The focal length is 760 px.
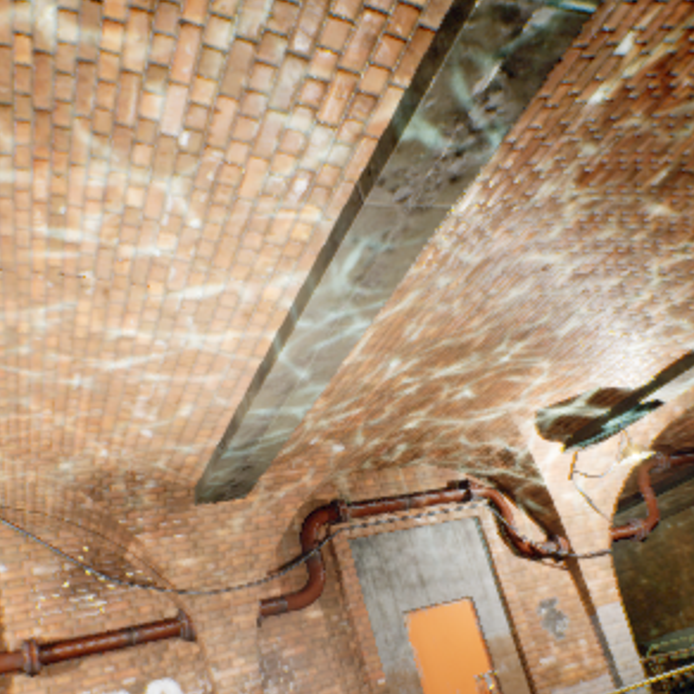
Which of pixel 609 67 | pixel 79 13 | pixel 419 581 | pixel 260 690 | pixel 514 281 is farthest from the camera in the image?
pixel 419 581

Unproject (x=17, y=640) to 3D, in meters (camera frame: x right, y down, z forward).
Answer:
(-3.41, 3.08, 7.63)

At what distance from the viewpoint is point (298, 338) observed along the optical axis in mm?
5288

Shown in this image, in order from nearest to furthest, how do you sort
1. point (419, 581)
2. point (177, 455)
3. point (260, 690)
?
point (177, 455), point (260, 690), point (419, 581)

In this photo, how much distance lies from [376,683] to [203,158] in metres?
6.72

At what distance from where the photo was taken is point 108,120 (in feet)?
12.5

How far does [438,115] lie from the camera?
373 centimetres

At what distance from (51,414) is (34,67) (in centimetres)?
342

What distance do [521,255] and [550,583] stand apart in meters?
6.07

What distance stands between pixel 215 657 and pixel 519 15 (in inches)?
274

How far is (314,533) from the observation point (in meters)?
9.22

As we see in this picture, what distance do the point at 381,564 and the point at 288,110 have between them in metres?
6.84

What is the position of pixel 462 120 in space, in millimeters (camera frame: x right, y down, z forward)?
(555, -1036, 3799)

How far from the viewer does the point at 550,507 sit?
10351mm

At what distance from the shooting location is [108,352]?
5550 mm

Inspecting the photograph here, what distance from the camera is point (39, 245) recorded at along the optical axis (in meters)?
4.50

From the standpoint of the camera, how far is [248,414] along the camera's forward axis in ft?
20.3

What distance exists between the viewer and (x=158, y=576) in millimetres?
8197

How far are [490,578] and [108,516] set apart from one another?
5092mm

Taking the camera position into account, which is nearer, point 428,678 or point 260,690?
point 260,690

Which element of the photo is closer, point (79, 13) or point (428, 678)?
point (79, 13)

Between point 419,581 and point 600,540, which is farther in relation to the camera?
point 600,540

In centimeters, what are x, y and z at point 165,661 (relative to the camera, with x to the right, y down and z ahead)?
(-199, 349, 799)
